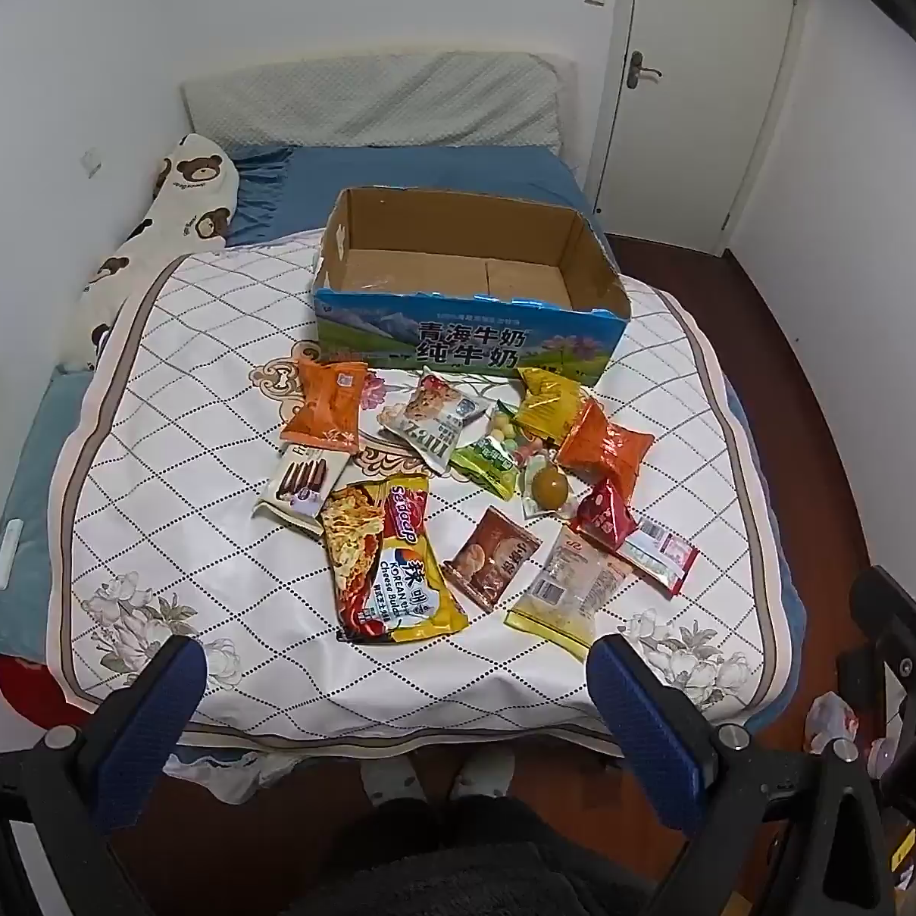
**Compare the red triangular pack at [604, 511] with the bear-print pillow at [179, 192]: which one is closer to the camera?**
The red triangular pack.

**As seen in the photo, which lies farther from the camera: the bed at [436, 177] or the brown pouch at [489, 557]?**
The bed.

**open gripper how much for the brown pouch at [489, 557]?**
Roughly 48 mm.

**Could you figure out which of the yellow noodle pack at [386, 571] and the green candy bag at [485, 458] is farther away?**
The green candy bag.

